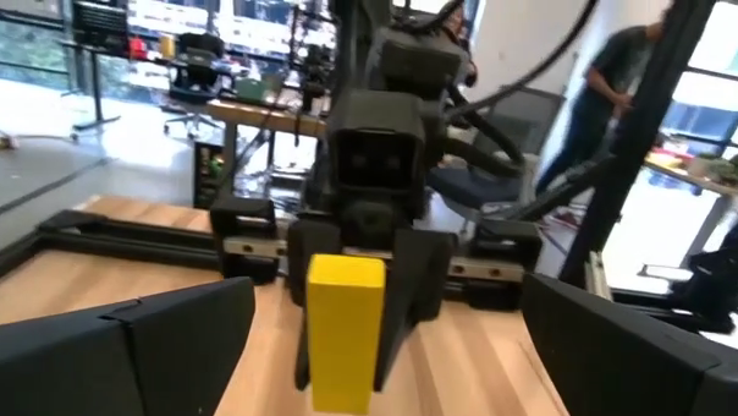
Input: Please estimate how far the yellow bar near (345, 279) lies ahead of the gripper tips along its pointing axis.
Output: 15 mm
Input: How big is the sideways gap from the hand to the yellow bar, and which way?
Output: Left: 12 mm
